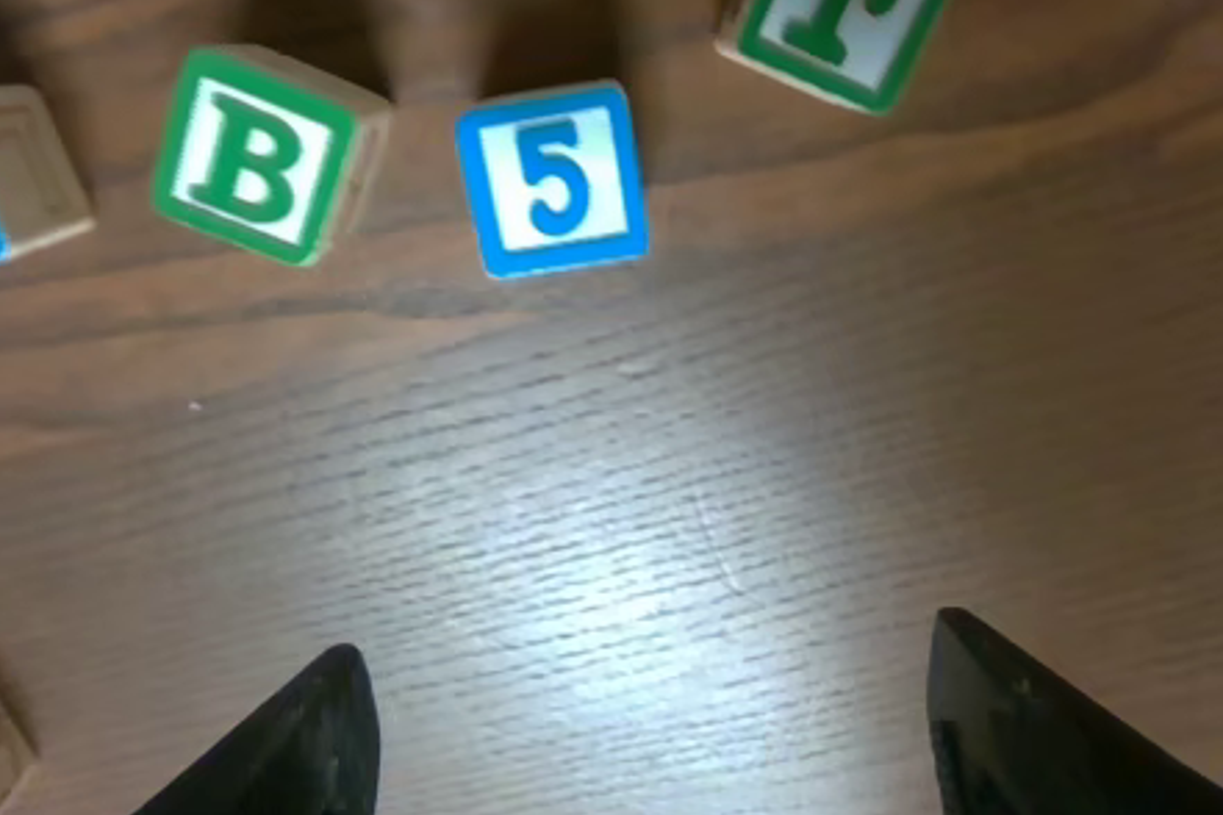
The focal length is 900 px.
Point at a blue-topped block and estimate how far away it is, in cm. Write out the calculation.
Pixel: (550, 145)
Edge pixels: (539, 95), (566, 268)
Size in the image = sqrt((566 - 539)^2 + (268 - 95)^2) = 175 px
True size: about 3.0 cm
Depth = focal length * true size / size in the image = 900 * 3.0 / 175 = 15.4 cm
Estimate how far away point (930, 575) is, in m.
0.224
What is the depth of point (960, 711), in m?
0.086
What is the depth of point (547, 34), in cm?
17.7
